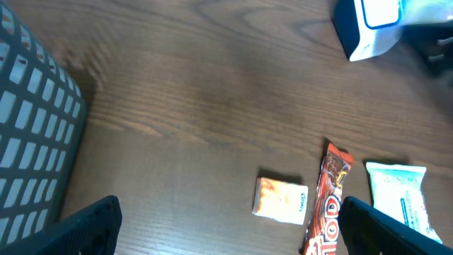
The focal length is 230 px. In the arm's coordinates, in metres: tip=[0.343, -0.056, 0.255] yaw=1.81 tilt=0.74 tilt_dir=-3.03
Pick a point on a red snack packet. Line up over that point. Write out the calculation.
Red snack packet: at (323, 230)
Going straight down, the gripper lands at: (207, 197)
Gap right in the picture ≈ 0.167 m
Gap up in the picture ≈ -0.045 m
Picture right, in the arm's axes = (cos(yaw), sin(yaw)) = (cos(1.81), sin(1.81)) = (-0.237, 0.972)
Picture up, in the arm's axes = (-sin(yaw), cos(yaw)) = (-0.972, -0.237)
Move = gap right × picture right + gap up × picture up = 0.167 × (-0.237, 0.972) + (-0.045) × (-0.972, -0.237) = (0.004, 0.173) m
Target = tip + move = (0.343, -0.056) + (0.004, 0.173) = (0.347, 0.117) m
Distance to move = √(0.004² + 0.173²) = 0.173 m
Lined up before the move (within 0.02 m)? 0.173 ≥ 0.02, so no
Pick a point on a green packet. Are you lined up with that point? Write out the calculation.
Green packet: at (395, 179)
Going straight down, the gripper lands at: (207, 197)
Gap right in the picture ≈ 0.290 m
Gap up in the picture ≈ 0.028 m
Picture right, in the arm's axes = (cos(yaw), sin(yaw)) = (cos(1.81), sin(1.81)) = (-0.237, 0.972)
Picture up, in the arm's axes = (-sin(yaw), cos(yaw)) = (-0.972, -0.237)
Move = gap right × picture right + gap up × picture up = 0.290 × (-0.237, 0.972) + 0.028 × (-0.972, -0.237) = (-0.096, 0.275) m
Target = tip + move = (0.343, -0.056) + (-0.096, 0.275) = (0.247, 0.219) m
Distance to move = √((-0.096)² + 0.275²) = 0.291 m
Lined up (within 0.02 m)? 0.291 ≥ 0.02, so no
